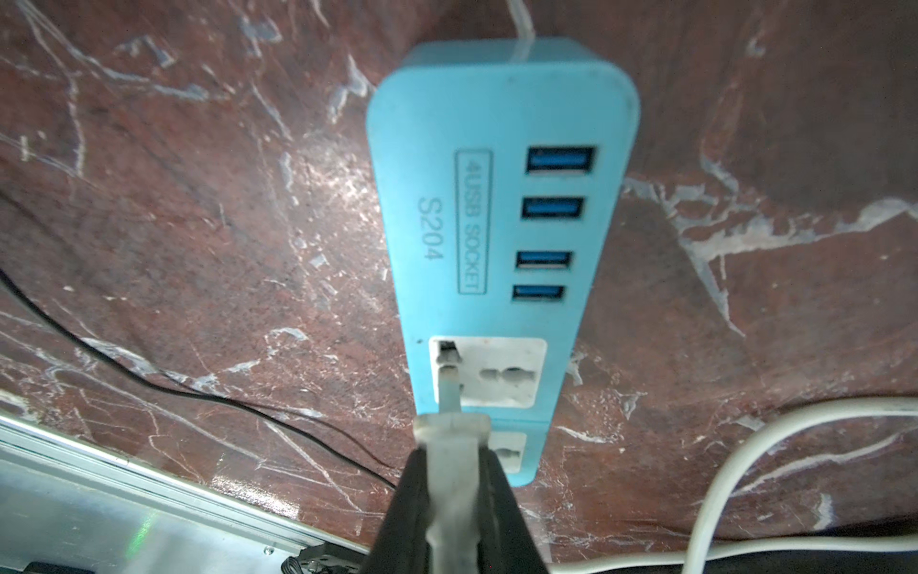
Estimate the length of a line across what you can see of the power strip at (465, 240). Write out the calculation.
Actual size: about 5.0 cm
Edges: (382, 216), (594, 278)
Size in pixels = sqrt((594 - 382)^2 + (278 - 216)^2) = 221 px
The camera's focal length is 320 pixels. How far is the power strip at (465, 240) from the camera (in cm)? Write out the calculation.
Depth = focal length * actual size / size in pixels = 320 * 5.0 / 221 = 7.2 cm
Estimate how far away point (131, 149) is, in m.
0.10
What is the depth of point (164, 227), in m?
0.11
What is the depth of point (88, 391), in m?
0.18
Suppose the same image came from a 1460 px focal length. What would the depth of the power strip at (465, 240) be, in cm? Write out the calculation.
Depth = focal length * actual size / size in pixels = 1460 * 5.0 / 221 = 33.0 cm
